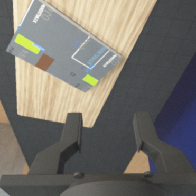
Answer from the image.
Depth-wise, along the approach, the book at (61, 46) lies in front of the fingers by 27.5 centimetres.
I need to move sideways to line up with the book at (61, 46), and the move is 8.9 centimetres to the left.
